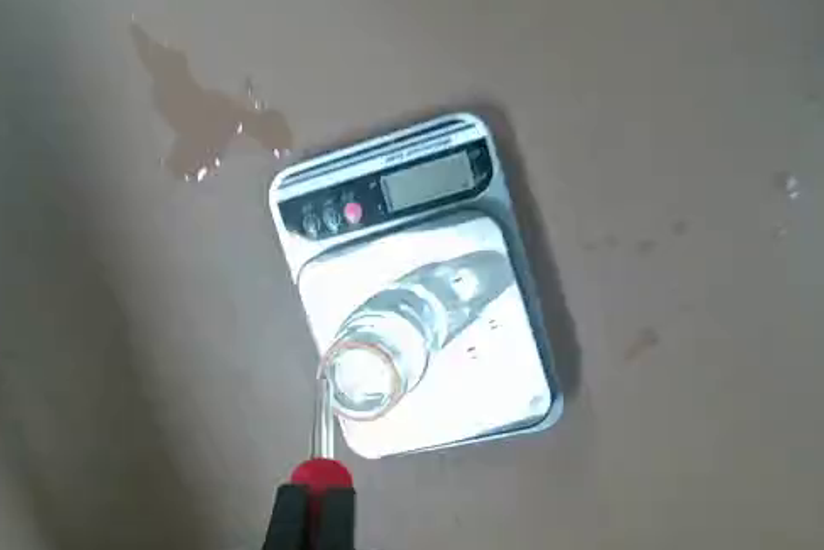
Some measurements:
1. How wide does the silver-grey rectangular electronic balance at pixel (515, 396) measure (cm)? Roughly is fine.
14
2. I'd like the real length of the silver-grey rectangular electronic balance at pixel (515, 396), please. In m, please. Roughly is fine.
0.21
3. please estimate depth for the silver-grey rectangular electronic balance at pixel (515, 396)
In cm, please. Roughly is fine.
40
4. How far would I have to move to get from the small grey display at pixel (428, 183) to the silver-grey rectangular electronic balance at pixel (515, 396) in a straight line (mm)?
142
